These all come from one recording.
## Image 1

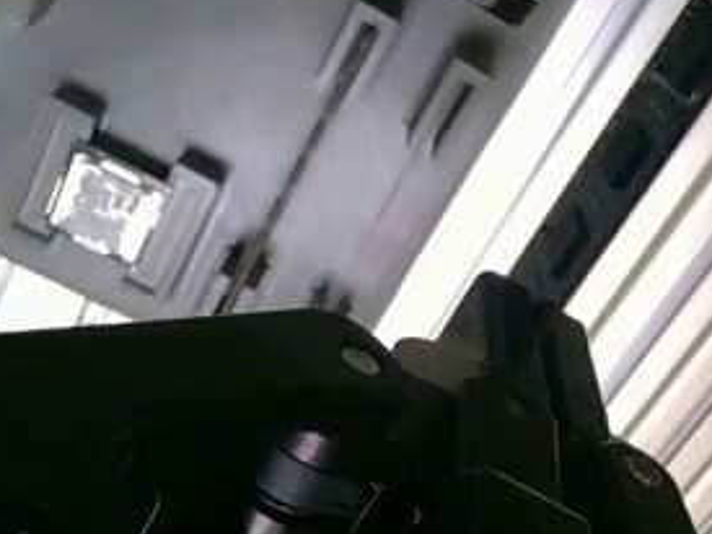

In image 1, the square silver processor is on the left.
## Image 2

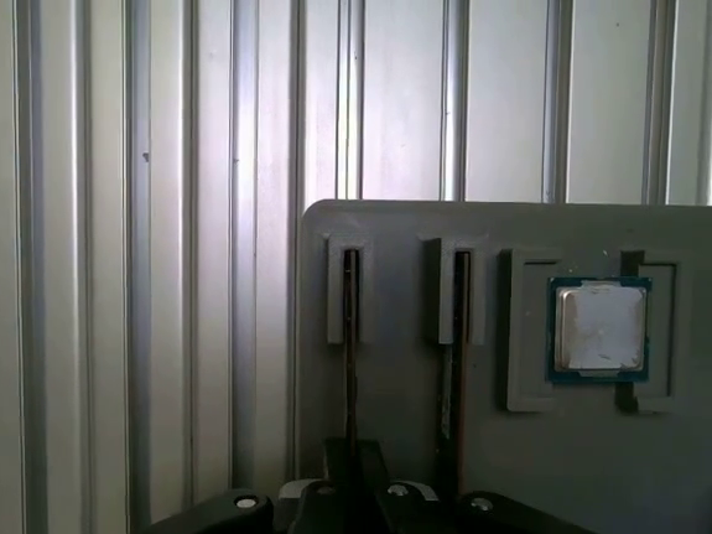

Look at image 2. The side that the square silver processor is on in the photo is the right.
